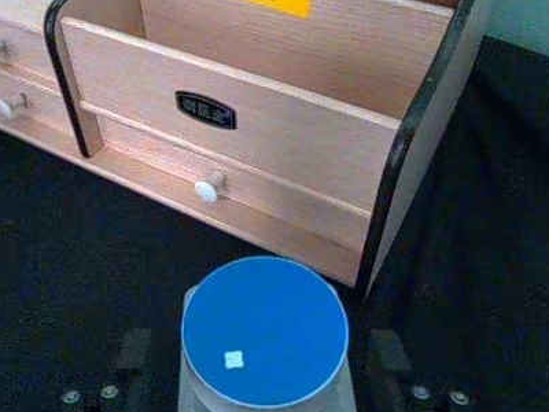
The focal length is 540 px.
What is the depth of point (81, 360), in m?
0.23
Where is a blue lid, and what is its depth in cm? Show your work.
Pixel: (264, 331)
Opposite edges: (183, 332), (347, 332)
Size in pixels = 347 - 183 = 164 px
Actual size ≈ 5.1 cm
Distance from the camera = focal length × actual size / size in pixels = 540 × 5.1 / 164 = 16.8 cm
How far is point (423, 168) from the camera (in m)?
0.27
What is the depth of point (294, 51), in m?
0.26
